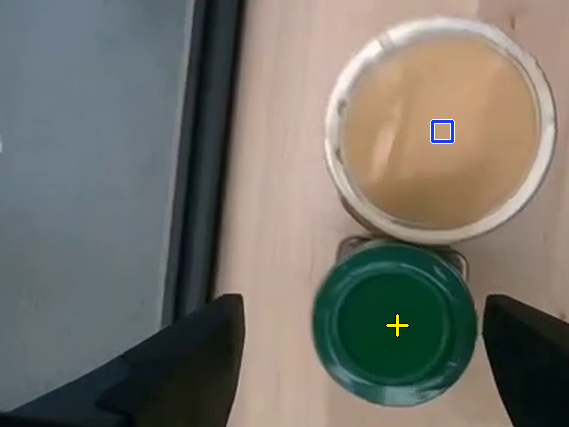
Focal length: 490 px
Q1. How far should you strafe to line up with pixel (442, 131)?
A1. Right 0.020 m.

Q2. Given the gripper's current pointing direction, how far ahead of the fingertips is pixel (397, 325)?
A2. 0.015 m.

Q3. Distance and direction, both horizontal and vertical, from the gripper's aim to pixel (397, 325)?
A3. Right 0.009 m and down 0.010 m.

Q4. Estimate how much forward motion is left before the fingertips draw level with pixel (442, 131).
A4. 0.028 m.

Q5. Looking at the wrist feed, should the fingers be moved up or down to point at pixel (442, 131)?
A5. Up.

